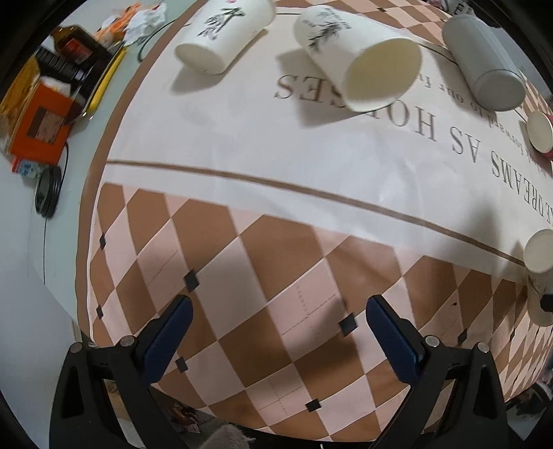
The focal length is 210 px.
Question: If I'm looking through this camera, how far away is the spot at (373, 378), in centimetres? Round it. Just the number.
Answer: 12

Question: How far is the spot at (397, 338) to the spot at (430, 238), in centimetres? Round it. Just the number.
Answer: 9

Question: How long would a straight line from the spot at (419, 190) to the spot at (324, 350) be, in centimetres? Round it. Just the number.
Answer: 14

Question: Distance of the spot at (373, 378) relative to the spot at (357, 159), in centimetres? Round it. Just the number.
Answer: 17

Question: Compared with the spot at (324, 350), is the spot at (397, 338) closer to the camera?
Answer: Yep.

Question: How far does the spot at (430, 238) lie from the point of view of this shot, in centimetres? Round it. Just the number.
Answer: 13

